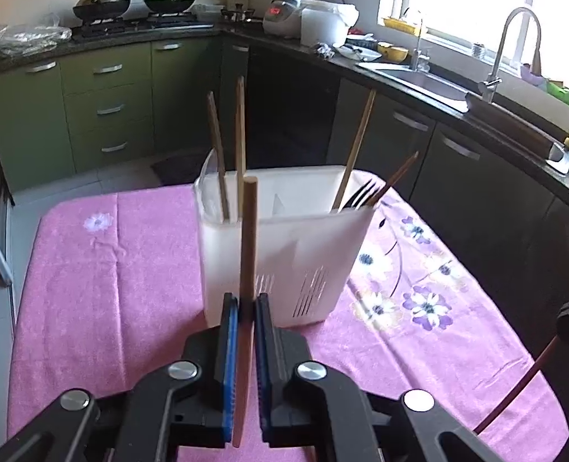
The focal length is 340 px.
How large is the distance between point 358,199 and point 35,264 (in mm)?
392

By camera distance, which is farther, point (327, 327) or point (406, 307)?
point (406, 307)

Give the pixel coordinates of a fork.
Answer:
(365,193)

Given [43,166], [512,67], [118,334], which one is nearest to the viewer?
[118,334]

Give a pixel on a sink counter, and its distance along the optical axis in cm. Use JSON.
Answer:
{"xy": [432, 76], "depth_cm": 125.2}

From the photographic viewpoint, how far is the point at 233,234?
9.26 inches

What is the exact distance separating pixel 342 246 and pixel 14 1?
7.105 feet

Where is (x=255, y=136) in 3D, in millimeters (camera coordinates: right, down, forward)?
(-140, -477, 1691)

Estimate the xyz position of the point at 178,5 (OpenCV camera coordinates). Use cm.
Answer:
(-55.2, -125.1, 153.0)

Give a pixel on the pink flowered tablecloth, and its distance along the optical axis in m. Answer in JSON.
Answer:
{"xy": [114, 279], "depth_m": 0.366}

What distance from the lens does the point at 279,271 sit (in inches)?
11.04

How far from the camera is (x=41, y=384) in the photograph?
246mm

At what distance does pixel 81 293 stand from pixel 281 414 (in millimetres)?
354

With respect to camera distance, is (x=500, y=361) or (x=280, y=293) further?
(x=500, y=361)

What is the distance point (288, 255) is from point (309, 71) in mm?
1152

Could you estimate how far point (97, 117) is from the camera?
148.7 centimetres

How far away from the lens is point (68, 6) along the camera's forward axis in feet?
4.464

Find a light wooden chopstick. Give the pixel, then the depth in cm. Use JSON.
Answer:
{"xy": [249, 234], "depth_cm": 11.2}

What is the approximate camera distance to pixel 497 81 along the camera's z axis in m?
0.993

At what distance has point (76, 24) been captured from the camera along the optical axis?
1451 millimetres

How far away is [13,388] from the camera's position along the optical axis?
0.231 metres

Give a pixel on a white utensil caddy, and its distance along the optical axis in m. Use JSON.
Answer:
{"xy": [287, 246], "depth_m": 0.263}
